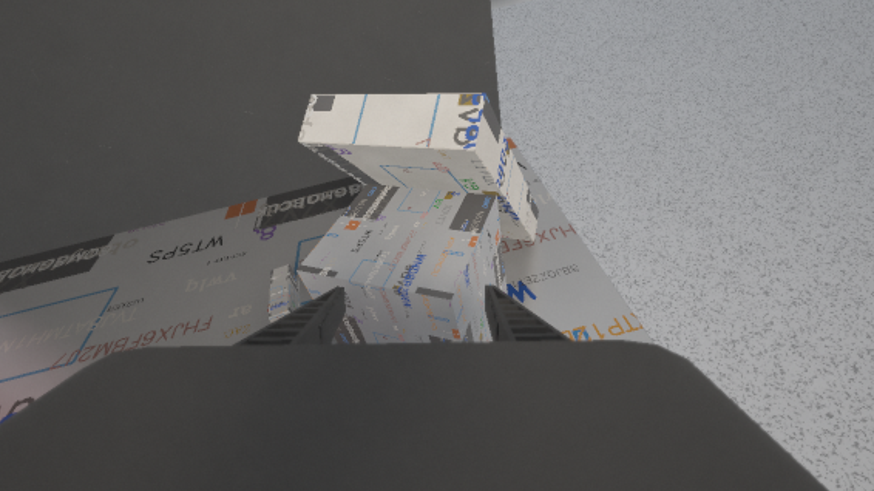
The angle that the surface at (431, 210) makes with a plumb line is 90 deg.
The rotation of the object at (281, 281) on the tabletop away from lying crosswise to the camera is 73 deg.
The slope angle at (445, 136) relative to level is 35 deg.
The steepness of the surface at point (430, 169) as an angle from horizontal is 55 deg.
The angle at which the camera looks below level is 42 deg.
